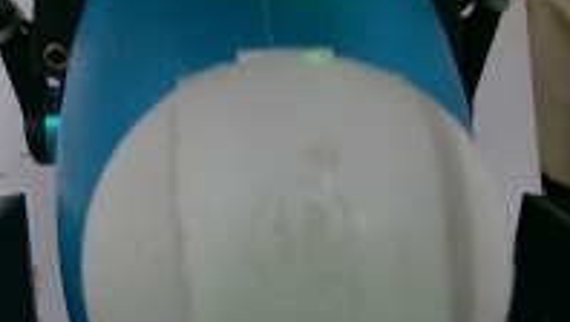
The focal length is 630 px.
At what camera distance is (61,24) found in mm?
141

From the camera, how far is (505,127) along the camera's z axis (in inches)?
11.54

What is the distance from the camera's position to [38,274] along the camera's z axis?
0.884ft

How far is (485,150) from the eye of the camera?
0.291 meters

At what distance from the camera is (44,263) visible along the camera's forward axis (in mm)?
270

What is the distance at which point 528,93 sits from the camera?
11.68 inches

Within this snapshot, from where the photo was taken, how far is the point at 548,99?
47.3cm

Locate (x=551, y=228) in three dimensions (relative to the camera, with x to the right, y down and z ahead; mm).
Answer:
(40, 10, 98)

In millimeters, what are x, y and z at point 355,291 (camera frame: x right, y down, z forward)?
(7, 13, 64)

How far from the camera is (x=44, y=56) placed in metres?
0.143

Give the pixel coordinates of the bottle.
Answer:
(303,274)
